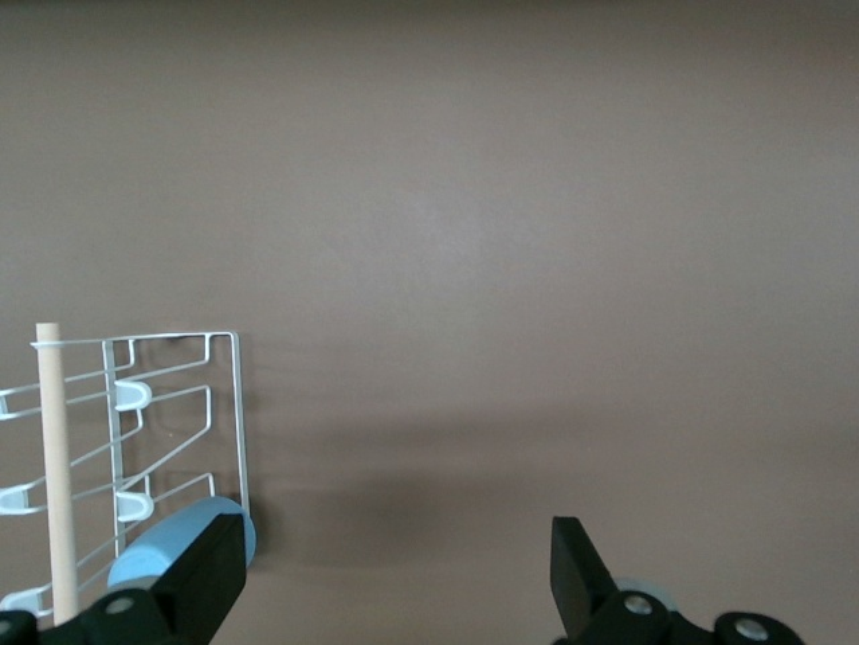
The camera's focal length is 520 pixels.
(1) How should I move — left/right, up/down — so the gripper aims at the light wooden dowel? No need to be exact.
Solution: 25 centimetres left and 1 centimetre up.
